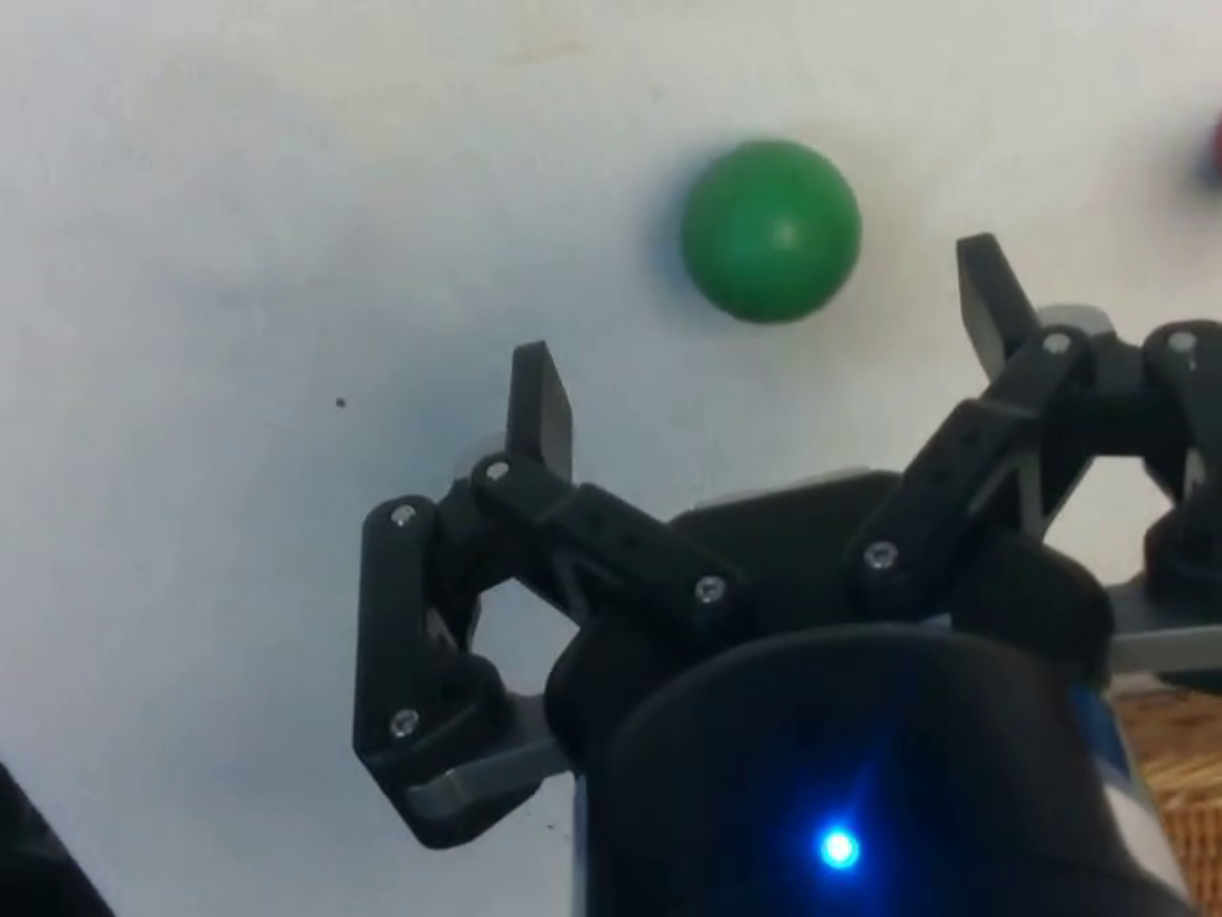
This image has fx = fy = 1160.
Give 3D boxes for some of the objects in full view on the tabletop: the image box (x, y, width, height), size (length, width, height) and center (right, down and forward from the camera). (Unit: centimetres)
1. green ball: [682, 141, 179, 182]; [4.0, 3.7, 4.1]; [3.7, -5.8, 28.5] cm

